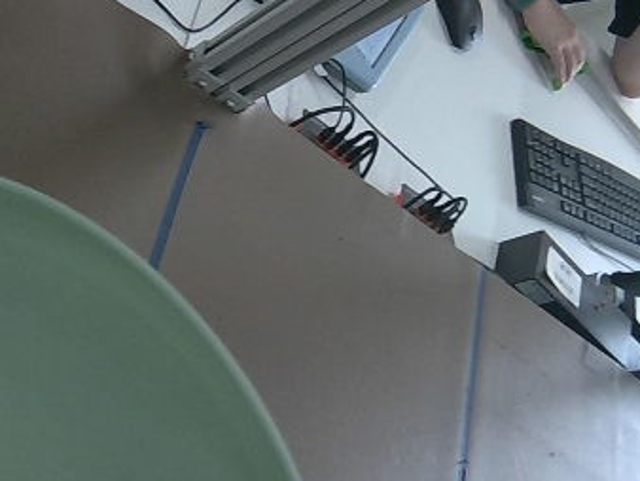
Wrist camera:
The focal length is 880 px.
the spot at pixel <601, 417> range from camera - 1104 mm
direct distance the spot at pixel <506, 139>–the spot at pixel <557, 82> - 200 mm
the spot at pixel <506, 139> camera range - 1322 mm
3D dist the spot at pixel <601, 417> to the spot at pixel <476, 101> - 471 mm
